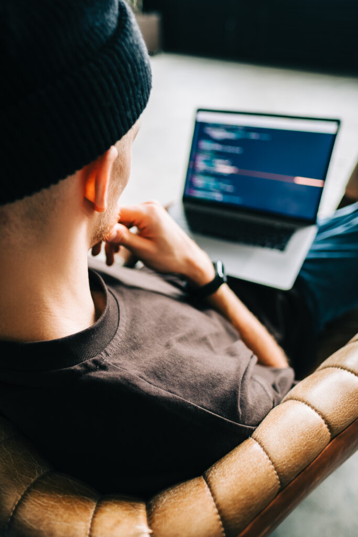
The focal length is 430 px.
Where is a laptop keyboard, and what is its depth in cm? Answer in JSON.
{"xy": [240, 230], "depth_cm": 96.0}
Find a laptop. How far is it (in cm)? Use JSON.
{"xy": [256, 191], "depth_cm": 98.7}
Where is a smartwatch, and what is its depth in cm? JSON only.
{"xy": [210, 284], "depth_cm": 71.0}
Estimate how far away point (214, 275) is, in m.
0.723
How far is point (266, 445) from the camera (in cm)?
46.7
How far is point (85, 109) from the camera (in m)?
0.405
